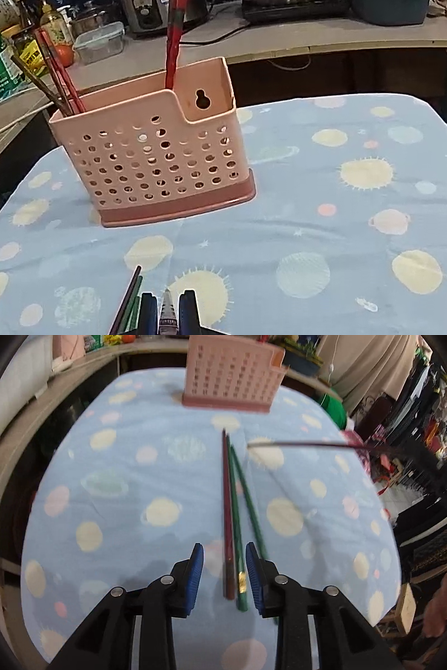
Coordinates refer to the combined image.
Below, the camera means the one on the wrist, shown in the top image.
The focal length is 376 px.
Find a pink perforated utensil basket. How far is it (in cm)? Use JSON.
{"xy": [155, 164], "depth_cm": 38.2}
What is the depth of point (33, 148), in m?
0.857
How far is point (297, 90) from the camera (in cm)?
83.1
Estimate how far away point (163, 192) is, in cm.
40.8
